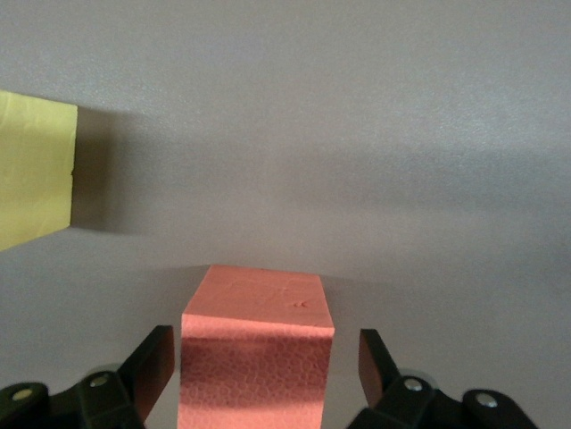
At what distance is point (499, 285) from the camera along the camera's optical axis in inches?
7.71

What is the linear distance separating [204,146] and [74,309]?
4.71 inches

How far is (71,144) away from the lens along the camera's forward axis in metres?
0.17

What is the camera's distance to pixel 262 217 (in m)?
0.19

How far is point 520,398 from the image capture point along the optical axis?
0.690 ft

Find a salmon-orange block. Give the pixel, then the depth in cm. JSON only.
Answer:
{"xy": [256, 357], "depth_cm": 13.4}

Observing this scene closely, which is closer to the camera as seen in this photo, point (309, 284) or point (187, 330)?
point (187, 330)

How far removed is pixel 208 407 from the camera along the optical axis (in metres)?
0.14

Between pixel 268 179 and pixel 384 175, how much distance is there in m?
0.06

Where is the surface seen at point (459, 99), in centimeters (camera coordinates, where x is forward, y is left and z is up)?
(17.5, -8.7, 6.1)

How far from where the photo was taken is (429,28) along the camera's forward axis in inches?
6.64

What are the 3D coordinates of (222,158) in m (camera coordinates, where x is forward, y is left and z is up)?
(0.180, 0.034, 0.031)

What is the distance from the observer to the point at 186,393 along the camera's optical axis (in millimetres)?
136

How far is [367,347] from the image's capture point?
0.14 metres

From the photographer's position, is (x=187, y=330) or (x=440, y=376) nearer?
(x=187, y=330)

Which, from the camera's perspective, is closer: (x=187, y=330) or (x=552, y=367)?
(x=187, y=330)

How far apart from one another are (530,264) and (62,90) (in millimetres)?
267

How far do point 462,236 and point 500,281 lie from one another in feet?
0.12
